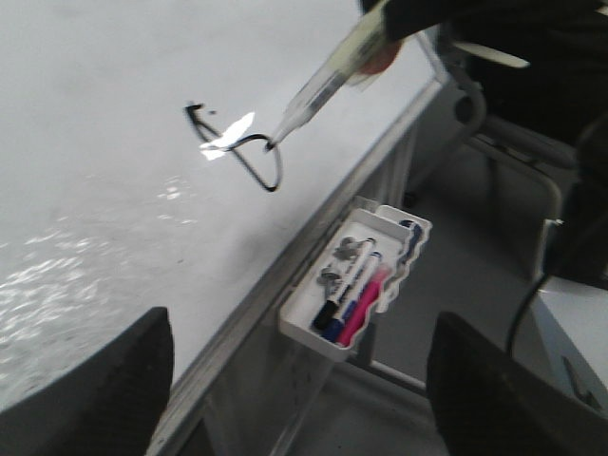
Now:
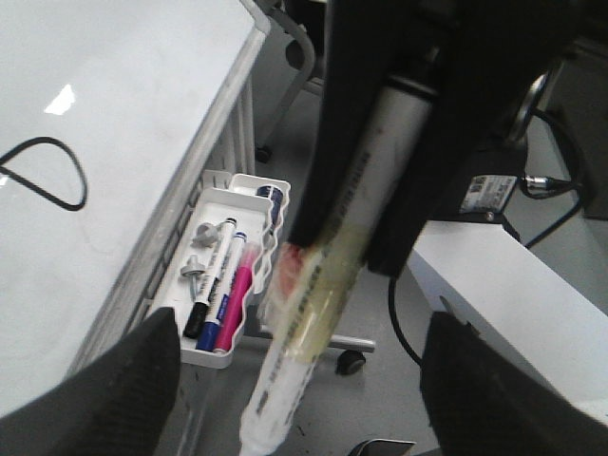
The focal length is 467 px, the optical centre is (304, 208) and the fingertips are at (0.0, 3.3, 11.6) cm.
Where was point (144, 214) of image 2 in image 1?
[312, 208]
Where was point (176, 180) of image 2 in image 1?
[340, 188]
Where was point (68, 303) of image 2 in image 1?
[251, 255]
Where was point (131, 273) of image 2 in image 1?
[295, 248]
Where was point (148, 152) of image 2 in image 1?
[326, 162]
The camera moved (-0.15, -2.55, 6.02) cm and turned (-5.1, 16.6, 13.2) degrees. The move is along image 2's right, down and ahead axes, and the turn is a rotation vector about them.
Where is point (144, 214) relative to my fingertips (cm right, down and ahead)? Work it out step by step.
In image 1: (312, 208)
Lens distortion: small
Without the rotation = (312, 208) rotated by (5.1, -16.6, -13.2) degrees = (169, 180)
Disparity in y = 180 - 214 = -34 px
Pixels from centre = 180 - 208 = -28 px
Depth = (focal length · move down - pixels from centre · move ahead) / disparity = (467 · (-2.55) - (-28) · 6.02) / (-34) = (-1190.85 - (-168.56)) / (-34) = -1022.29 / (-34) = 30.1 cm
Right of the camera = (x - centre x) · depth / focal length = (144 - 304) · 30.1 / 467 = -10.3 cm
Down from the camera = (y - centre y) · depth / focal length = (214 - 208) · 30.1 / 467 = 0.4 cm
Offset = (right, down, depth) - fingertips = (-10.3, 0.4, 30.1) - (0.0, 3.3, 11.6) = (-10.3, -2.9, 18.5) cm
Is that point where the fingertips would close? no
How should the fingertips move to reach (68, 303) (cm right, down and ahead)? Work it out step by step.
In image 1: (251, 255)
Lens distortion: small
Without the rotation = (251, 255) rotated by (5.1, -16.6, -13.2) degrees = (116, 243)
Disparity in y = 243 - 303 = -60 px
Pixels from centre = 243 - 208 = 35 px
Depth = (focal length · move down - pixels from centre · move ahead) / disparity = (467 · (-2.55) - 35 · 6.02) / (-60) = (-1190.85 - 210.7) / (-60) = -1401.55 / (-60) = 23.4 cm
Right of the camera ≈ -11.6 cm
Down from the camera ≈ 4.7 cm
Offset = (right, down, depth) - fingertips = (-11.6, 4.7, 23.4) - (0.0, 3.3, 11.6) = (-11.6, 1.4, 11.8) cm
Is that point where the fingertips would close? no
